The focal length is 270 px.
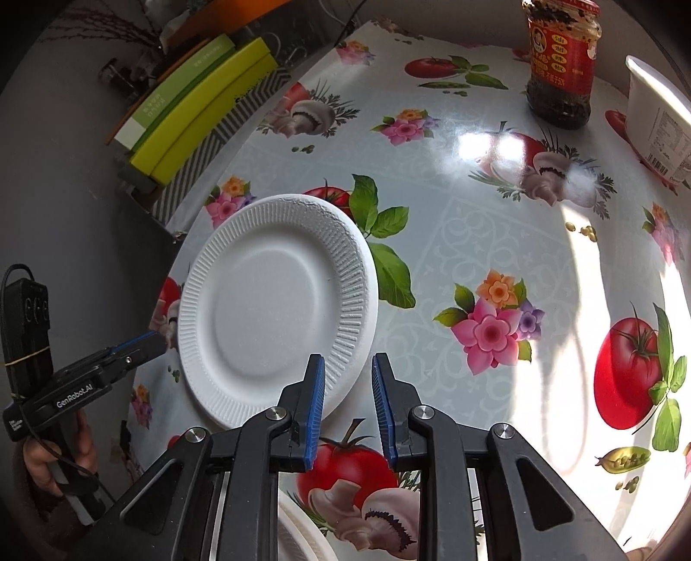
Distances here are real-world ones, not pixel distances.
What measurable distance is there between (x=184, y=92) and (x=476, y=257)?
427 mm

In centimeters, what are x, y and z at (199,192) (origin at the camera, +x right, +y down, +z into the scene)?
(-19.8, -13.8, 30.6)

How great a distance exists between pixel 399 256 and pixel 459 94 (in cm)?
19.2

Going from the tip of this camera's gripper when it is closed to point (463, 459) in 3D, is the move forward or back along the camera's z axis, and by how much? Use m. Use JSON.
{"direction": "back", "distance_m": 0.077}

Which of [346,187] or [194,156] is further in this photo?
[194,156]

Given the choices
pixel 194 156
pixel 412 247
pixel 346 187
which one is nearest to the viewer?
pixel 412 247

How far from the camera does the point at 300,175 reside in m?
0.221

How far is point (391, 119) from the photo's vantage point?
0.206 m

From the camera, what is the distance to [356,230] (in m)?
0.160

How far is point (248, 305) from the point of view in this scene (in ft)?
0.625

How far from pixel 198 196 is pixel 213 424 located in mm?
283

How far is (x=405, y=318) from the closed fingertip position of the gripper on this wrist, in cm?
4.5

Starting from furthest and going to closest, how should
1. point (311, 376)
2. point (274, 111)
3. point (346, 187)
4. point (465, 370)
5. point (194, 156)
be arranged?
point (194, 156), point (274, 111), point (346, 187), point (465, 370), point (311, 376)

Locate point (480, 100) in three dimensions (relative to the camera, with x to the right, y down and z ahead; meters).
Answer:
(0.128, -0.182, 0.178)

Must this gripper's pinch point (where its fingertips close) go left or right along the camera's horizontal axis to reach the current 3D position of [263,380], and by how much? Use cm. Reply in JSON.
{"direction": "left", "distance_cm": 5.6}

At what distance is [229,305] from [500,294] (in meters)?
0.190

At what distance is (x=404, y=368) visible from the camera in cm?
14.0

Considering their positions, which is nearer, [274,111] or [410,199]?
[410,199]

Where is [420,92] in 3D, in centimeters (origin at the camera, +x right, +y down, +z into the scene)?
(7.8, -20.7, 20.8)

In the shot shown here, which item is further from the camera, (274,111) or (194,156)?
(194,156)

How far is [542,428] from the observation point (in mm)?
98

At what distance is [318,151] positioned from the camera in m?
0.225

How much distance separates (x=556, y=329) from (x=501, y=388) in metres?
0.046

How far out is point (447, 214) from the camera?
0.158 m

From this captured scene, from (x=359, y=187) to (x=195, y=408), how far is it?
0.752 ft

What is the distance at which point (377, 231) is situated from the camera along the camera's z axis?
17.3cm

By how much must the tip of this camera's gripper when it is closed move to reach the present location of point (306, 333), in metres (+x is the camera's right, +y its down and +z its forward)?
(-0.025, -0.011, 0.038)
